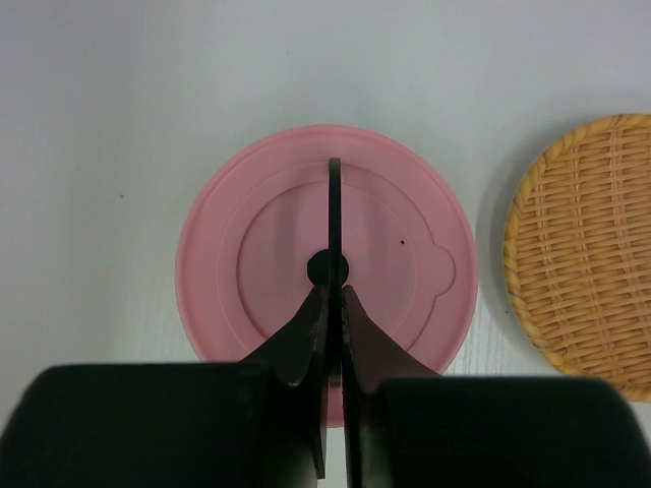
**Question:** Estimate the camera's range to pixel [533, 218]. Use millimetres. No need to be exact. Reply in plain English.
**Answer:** Depth: 243 millimetres.

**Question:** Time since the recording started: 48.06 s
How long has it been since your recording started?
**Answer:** 48.06 seconds

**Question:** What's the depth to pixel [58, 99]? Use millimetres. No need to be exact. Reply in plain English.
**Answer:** It's roughly 248 millimetres from the lens.

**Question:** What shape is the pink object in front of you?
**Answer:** Round

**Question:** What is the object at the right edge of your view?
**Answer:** A woven wicker basket

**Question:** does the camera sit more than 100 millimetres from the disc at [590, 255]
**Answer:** Yes

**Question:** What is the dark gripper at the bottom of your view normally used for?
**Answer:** It is used for grasping and picking up objects.

